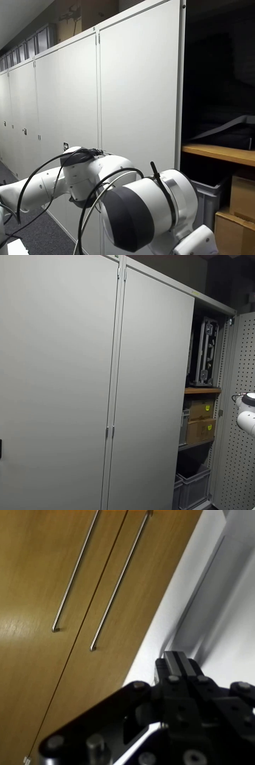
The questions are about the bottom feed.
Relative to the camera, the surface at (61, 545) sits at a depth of 111.7 cm.
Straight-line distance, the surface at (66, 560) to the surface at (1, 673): 68.2 cm.
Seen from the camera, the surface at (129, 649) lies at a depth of 111.5 cm.
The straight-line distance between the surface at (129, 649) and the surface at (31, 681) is 54.4 cm.
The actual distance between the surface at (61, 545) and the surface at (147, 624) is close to 53.7 cm.
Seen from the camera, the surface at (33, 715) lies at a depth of 126.1 cm.
